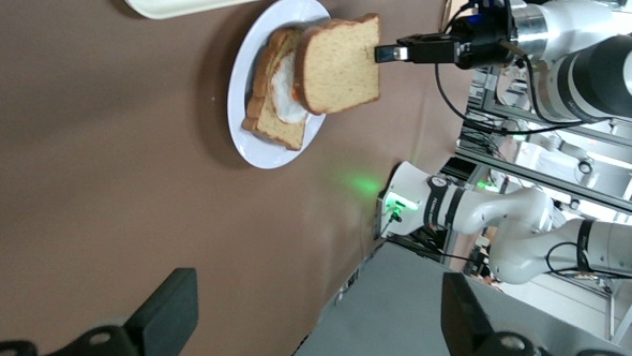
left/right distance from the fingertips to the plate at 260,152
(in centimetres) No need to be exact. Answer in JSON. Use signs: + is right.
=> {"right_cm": -9}
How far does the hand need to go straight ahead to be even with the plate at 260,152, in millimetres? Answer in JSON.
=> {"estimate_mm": 349}
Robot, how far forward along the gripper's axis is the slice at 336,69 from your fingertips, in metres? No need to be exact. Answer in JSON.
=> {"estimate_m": 0.37}
